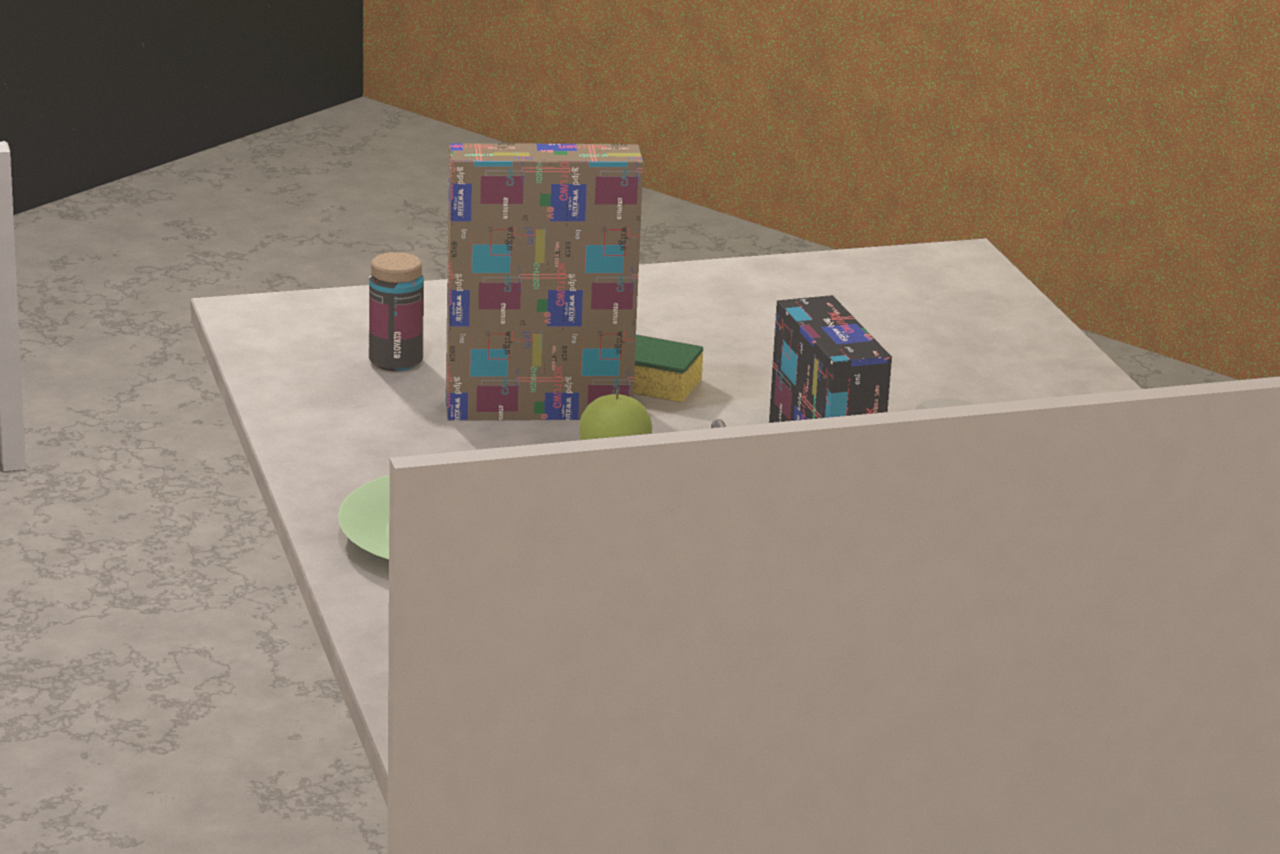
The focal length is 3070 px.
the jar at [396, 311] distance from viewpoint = 3.38m.
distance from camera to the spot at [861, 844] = 2.74m.
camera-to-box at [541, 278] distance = 3.25m.
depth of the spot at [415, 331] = 3.40m.
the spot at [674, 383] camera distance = 3.37m.
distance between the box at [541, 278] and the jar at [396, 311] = 0.21m.
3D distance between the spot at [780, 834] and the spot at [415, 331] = 0.91m.
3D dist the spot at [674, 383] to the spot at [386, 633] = 0.61m.
